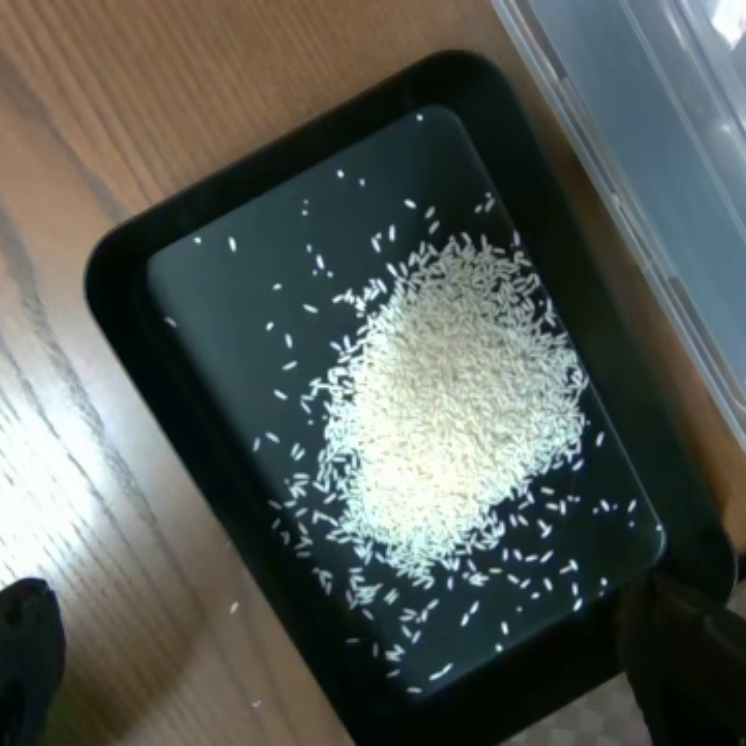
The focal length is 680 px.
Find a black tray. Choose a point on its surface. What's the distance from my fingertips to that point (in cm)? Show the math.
Where the fingertips would meet: at (329, 612), depth ≈ 9.5 cm
Black tray: at (429, 135), depth ≈ 29.8 cm
Forward = object depth - fingertip depth = 29.8 - 9.5 = 20.3 cm
Right of the fingertips ≈ 4.2 cm
Down from the fingertips ≈ -13.9 cm
Straight-line distance = sqrt(forward^2 + right^2 + down^2) = sqrt(20.3^2 + 4.2^2 + (-13.9)^2) = 25.0 cm
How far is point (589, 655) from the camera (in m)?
0.329
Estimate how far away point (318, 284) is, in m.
0.300
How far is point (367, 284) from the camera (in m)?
0.302
